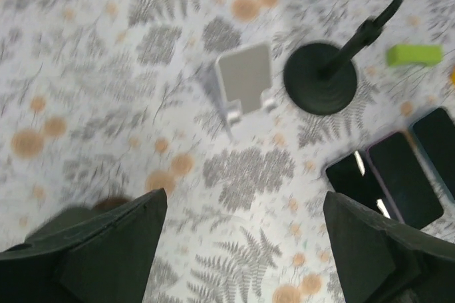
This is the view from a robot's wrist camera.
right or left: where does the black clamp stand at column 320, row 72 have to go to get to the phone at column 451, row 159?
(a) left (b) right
(b) right
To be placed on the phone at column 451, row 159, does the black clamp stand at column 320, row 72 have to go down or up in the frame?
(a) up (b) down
(b) down
